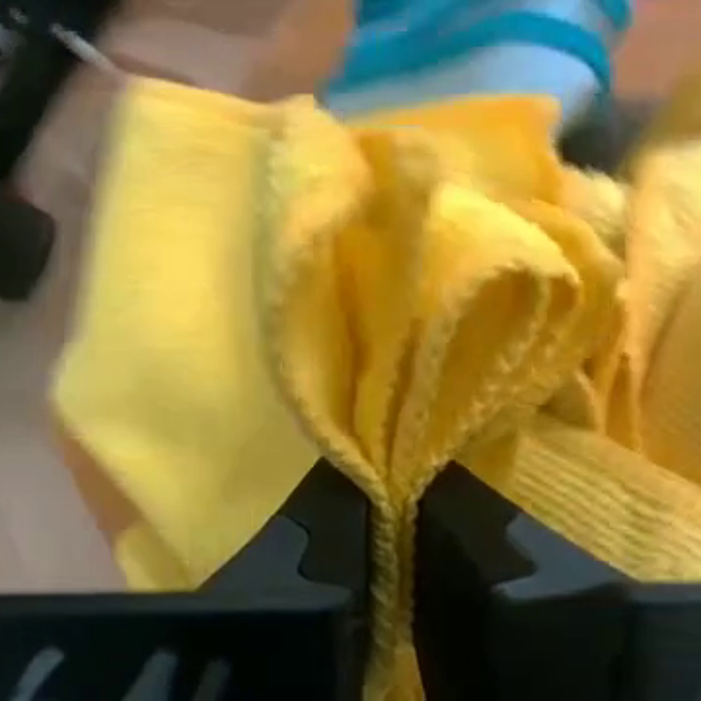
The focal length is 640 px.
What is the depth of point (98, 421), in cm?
15.0
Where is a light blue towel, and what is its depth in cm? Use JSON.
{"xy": [437, 49], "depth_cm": 14.5}
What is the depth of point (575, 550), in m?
0.07
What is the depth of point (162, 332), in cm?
13.7
